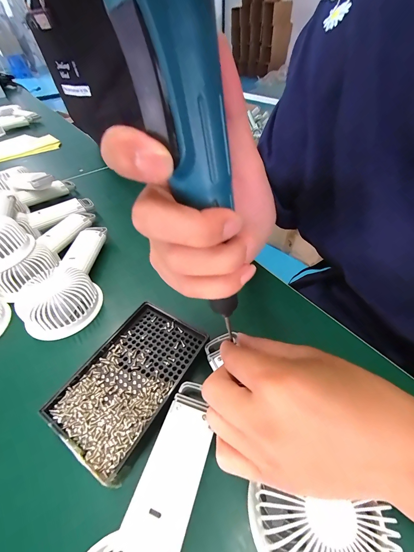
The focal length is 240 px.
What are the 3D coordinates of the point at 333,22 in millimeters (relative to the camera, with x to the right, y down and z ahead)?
(108, -217, 205)

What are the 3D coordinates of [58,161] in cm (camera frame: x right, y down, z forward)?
(-63.3, -48.6, 102.0)

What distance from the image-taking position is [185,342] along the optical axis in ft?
0.827

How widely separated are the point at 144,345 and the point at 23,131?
0.980m

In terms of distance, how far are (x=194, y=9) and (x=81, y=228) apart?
36.6cm

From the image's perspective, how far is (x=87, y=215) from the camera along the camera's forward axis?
16.36 inches

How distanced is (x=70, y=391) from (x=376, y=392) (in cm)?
24.0

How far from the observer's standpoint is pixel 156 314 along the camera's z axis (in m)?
0.277

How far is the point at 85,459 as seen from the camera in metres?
0.182

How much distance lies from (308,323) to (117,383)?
22.2 centimetres

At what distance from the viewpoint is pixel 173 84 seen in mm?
89

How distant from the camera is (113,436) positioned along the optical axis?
0.191m

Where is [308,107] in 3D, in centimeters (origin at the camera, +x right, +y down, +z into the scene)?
(10.4, -17.2, 24.4)

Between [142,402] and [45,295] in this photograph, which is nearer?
[142,402]

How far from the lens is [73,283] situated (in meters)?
0.291

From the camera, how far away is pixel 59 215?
41.1 centimetres

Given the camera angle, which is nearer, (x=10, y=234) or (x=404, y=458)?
(x=404, y=458)

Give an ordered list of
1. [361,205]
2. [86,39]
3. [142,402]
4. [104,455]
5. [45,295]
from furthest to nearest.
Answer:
[86,39], [45,295], [361,205], [142,402], [104,455]

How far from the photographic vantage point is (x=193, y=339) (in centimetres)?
25.4

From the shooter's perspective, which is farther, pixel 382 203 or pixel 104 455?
pixel 382 203

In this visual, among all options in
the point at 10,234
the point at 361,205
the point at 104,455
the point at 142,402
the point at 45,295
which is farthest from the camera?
the point at 10,234

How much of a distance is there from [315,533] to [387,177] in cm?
27.2
